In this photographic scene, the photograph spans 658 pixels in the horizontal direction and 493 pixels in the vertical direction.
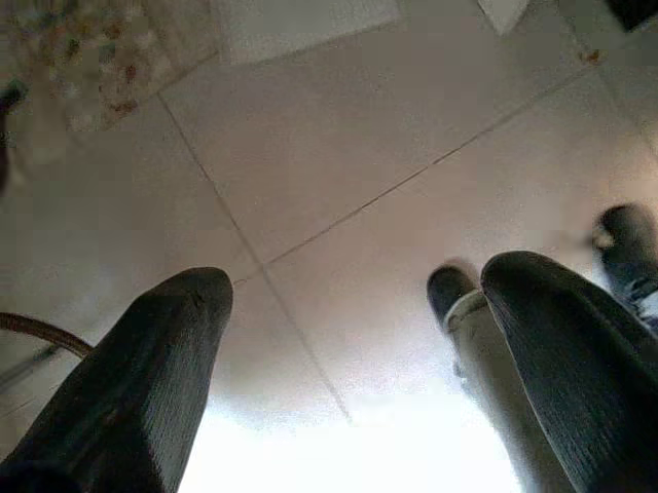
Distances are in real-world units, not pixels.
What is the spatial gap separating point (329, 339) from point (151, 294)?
56.4 centimetres

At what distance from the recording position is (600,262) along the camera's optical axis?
576mm

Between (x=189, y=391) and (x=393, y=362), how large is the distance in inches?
22.56

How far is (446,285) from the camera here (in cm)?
57.2

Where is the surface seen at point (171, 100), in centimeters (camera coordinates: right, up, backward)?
(-25.8, 23.2, -66.4)

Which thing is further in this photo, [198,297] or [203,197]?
[203,197]

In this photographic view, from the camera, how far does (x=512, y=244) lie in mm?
590

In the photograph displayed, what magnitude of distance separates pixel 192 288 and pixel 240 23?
25.56 inches

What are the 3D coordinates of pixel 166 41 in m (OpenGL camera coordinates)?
(-0.250, 0.305, -0.622)

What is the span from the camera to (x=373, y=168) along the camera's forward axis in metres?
0.615

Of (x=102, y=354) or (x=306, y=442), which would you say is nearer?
(x=102, y=354)

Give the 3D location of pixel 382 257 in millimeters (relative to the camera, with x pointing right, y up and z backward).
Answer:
(73, -17, -616)

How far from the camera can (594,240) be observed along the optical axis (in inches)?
22.78

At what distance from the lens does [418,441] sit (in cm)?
61.7

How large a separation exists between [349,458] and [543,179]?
500 mm

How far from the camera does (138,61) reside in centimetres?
63.2

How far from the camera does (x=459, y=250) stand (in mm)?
599

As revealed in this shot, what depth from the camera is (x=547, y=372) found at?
0.079 m

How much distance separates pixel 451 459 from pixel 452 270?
0.279 metres

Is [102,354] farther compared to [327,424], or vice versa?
[327,424]

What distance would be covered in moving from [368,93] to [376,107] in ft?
0.077
